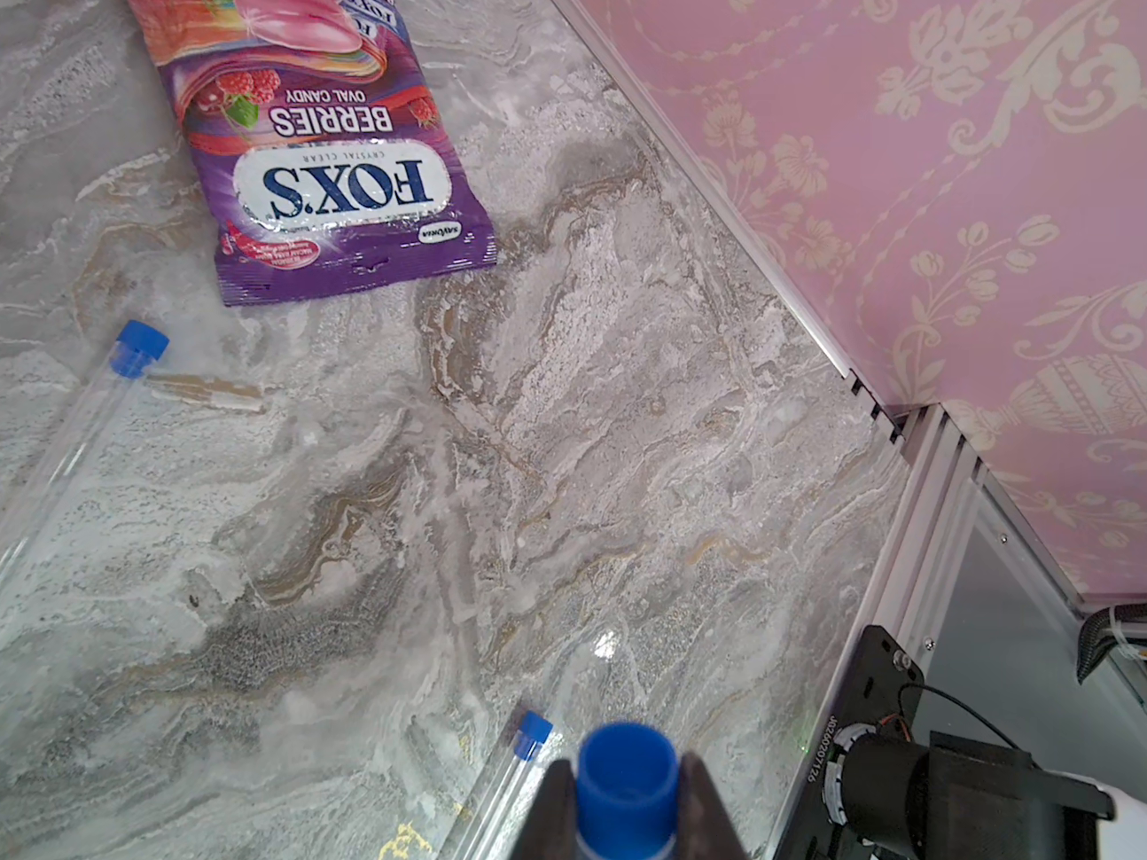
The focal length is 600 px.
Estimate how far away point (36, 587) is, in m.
0.230
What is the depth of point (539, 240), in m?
0.368
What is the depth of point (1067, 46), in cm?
34.2
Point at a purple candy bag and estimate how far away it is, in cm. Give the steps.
Location: (335, 183)
Edge pixels: (183, 132), (413, 54)
Size in the image = sqrt((413 - 183)^2 + (132 - 54)^2) = 243 px
Physical size: about 11.6 cm
Distance from the camera = focal length * physical size / size in the image = 600 * 11.6 / 243 = 28.6 cm
